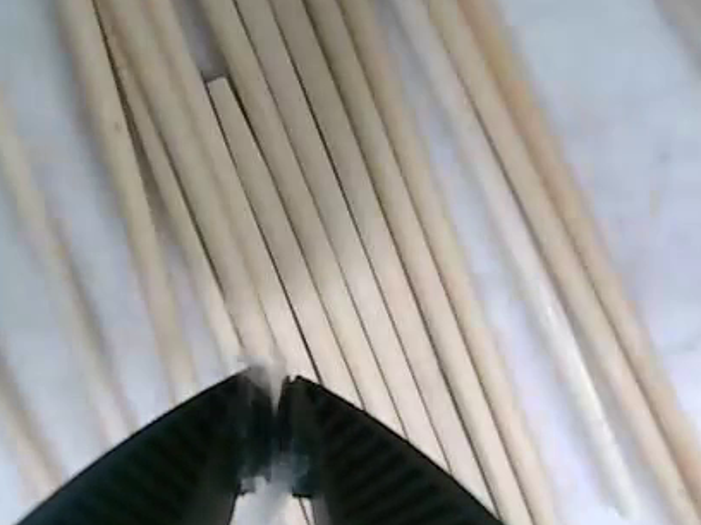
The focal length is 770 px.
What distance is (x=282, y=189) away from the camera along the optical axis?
5.74 inches

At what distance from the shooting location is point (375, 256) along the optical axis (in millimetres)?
151

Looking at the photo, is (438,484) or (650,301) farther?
(650,301)

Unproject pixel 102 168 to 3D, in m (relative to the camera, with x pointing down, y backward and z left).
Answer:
(-0.017, -0.141, 0.046)

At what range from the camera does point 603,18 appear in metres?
0.150

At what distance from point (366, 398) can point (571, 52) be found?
0.255 ft

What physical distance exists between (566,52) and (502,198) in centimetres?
3.0

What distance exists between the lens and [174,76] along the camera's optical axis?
0.456 ft

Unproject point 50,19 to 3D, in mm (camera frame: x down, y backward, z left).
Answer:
(-43, -135, 53)

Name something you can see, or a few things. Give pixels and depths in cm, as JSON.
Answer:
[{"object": "loose wooden chopsticks", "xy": [327, 205], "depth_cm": 14.8}]

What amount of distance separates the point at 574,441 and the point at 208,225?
89mm

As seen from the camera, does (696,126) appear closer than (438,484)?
No

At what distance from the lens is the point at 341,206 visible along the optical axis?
0.487 ft

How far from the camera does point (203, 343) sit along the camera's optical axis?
0.490ft

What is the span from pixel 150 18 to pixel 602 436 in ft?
0.401

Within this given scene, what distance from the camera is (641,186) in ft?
0.518

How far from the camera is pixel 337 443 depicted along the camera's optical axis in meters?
0.118
